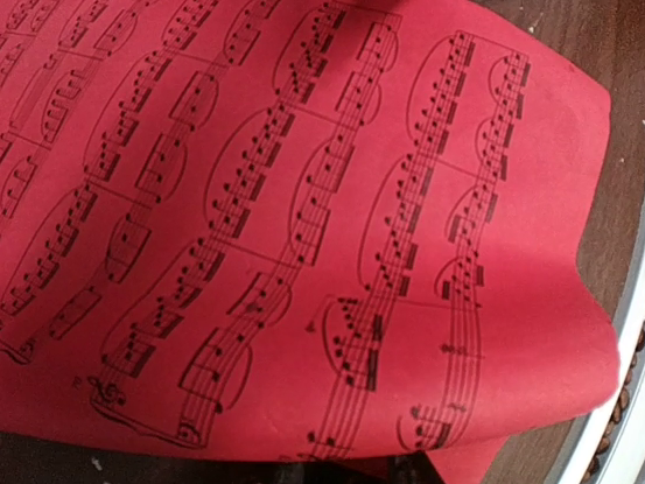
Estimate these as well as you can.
How far is the surface at (489, 127) from where the picture was taken? Answer in a sentence.
Answer:
The z-distance from the camera to the surface at (489, 127) is 11.3 cm.
Judging from the image, how far is the surface at (173, 27) from the surface at (313, 477)? Answer in a sentence.
Answer:
The 3D distance between the surface at (173, 27) and the surface at (313, 477) comes to 14.9 cm.
Would you say the surface at (186, 374) or the surface at (531, 279) is farther from the camera? Answer in a sentence.
Answer:
Of the pair the surface at (186, 374) and the surface at (531, 279), the one farther out is the surface at (531, 279).
Quick check: how far is the surface at (292, 289) from the surface at (527, 274)? Answer in a sentence.
Answer:
A string stretched from the surface at (292, 289) to the surface at (527, 274) would measure 6.6 cm.
Find the distance between the surface at (292, 289) and the camera. Answer in a sentence.
Answer:
The surface at (292, 289) appears at a camera distance of 9.6 cm.
